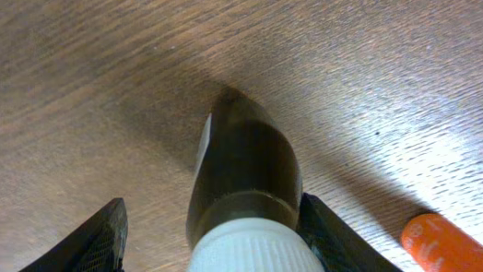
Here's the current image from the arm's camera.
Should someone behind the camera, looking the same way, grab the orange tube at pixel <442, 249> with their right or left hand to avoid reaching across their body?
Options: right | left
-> right
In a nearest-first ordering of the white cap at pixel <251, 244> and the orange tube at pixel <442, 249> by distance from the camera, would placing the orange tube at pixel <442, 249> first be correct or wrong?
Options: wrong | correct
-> wrong
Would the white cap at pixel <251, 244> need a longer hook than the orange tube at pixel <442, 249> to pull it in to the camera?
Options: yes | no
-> no
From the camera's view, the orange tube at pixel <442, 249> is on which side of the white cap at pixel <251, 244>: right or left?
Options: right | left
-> right
